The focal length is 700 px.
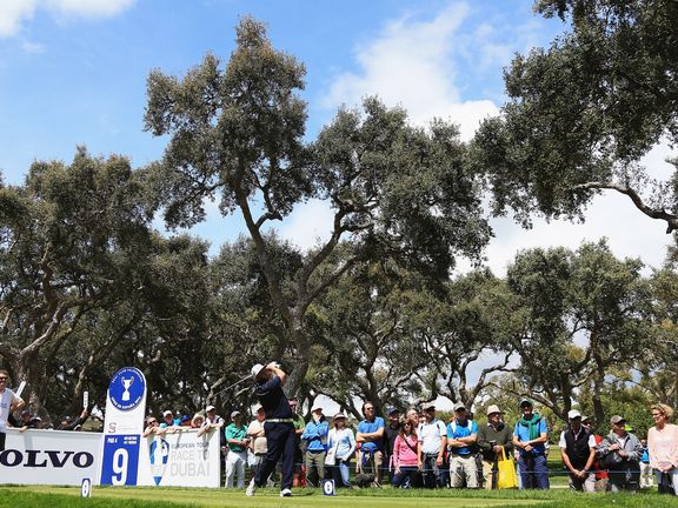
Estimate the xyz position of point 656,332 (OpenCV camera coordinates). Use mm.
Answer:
(16216, 3999, 35686)

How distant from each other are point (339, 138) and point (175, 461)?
1361 cm

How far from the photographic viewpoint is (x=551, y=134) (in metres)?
17.7

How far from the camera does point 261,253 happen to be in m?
24.9

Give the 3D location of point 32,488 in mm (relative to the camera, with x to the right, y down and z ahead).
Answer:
(-5135, 3933, 11696)

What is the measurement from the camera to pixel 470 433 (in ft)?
41.8

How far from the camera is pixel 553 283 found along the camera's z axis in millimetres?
36468

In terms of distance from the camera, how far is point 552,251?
36718 mm

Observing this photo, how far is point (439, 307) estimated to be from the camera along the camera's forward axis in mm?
38656

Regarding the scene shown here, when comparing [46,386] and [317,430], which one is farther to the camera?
[46,386]

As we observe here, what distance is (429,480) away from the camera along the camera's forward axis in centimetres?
1350

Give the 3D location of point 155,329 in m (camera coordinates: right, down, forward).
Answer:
(-10.59, 4.39, 40.41)

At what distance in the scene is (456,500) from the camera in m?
9.03

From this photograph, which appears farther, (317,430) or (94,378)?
(94,378)

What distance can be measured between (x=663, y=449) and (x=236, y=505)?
6.44m

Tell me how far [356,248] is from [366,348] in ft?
53.8

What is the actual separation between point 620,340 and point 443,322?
919cm

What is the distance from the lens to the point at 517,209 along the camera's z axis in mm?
21515

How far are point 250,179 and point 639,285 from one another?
20.6 meters

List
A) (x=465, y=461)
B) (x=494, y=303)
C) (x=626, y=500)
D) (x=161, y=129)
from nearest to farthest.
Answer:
1. (x=626, y=500)
2. (x=465, y=461)
3. (x=161, y=129)
4. (x=494, y=303)

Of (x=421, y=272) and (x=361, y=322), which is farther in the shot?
(x=361, y=322)

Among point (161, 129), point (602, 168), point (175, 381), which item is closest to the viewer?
point (602, 168)

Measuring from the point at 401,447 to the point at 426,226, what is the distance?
10993mm
